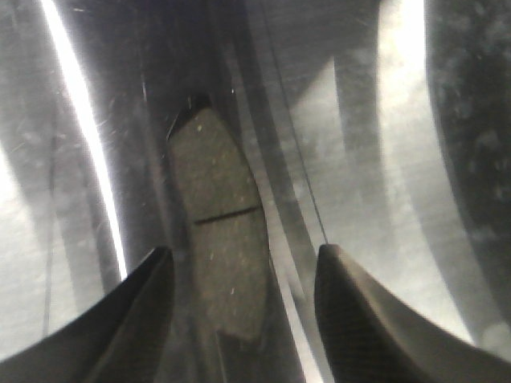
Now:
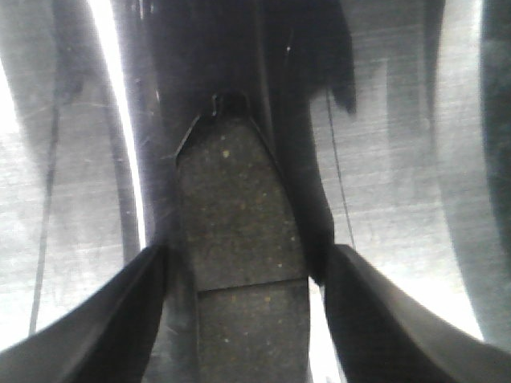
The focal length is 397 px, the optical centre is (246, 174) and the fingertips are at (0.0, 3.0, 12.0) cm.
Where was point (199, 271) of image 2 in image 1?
[189, 208]
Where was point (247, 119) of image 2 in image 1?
[211, 107]
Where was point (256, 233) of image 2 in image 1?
[224, 178]
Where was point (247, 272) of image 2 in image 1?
[221, 206]
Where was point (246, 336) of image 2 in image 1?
[225, 251]
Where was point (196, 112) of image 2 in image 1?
[178, 109]
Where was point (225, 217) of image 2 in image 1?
[203, 170]
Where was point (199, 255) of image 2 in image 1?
[188, 197]
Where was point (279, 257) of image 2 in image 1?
[241, 193]
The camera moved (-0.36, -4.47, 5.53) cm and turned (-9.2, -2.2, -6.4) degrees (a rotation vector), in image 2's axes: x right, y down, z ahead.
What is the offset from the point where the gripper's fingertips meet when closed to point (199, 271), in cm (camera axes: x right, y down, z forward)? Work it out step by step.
Match in image 1: (189, 208)
Lens distortion: small
Corrected for the turn = (189, 208) rotated by (9.2, 2.2, 6.4) degrees = (205, 139)
Parallax in y = 139 − 271 = -132 px
Pixels from centre = 139 − 174 = -35 px
Depth = (focal length × move down − pixels from centre × move ahead) / parallax = (397 × (-4.47) − (-35) × 5.53) / (-132) = (-1774.59 − (-193.55)) / (-132) = -1581.04 / (-132) = 12.0 cm
Right of the camera = (x − centre x) × depth / focal length = (199 − 246) × 12.0 / 397 = -1.4 cm
Down from the camera = (y − centre y) × depth / focal length = (271 − 174) × 12.0 / 397 = 2.9 cm
Offset = (right, down, depth) − fingertips = (-1.4, 2.9, 12.0) − (0.0, 3.0, 12.0) = (-1.4, -0.1, 0.0) cm
Between the fingers? yes
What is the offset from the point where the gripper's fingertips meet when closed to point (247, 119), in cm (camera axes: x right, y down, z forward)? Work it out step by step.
Match in image 1: (211, 107)
Lens distortion: small
Corrected for the turn = (211, 107) rotated by (9.2, 2.2, 6.4) degrees = (237, 37)
Parallax in y = 37 − 119 = -82 px
Pixels from centre = 37 − 174 = -137 px
Depth = (focal length × move down − pixels from centre × move ahead) / parallax = (397 × (-4.47) − (-137) × 5.53) / (-82) = (-1774.59 − (-757.61)) / (-82) = -1016.98 / (-82) = 12.4 cm
Right of the camera = (x − centre x) × depth / focal length = (247 − 246) × 12.4 / 397 = 0.0 cm
Down from the camera = (y − centre y) × depth / focal length = (119 − 174) × 12.4 / 397 = -1.7 cm
Offset = (right, down, depth) − fingertips = (0.0, -1.7, 12.4) − (0.0, 3.0, 12.0) = (0.0, -4.7, 0.4) cm
Between the fingers? no
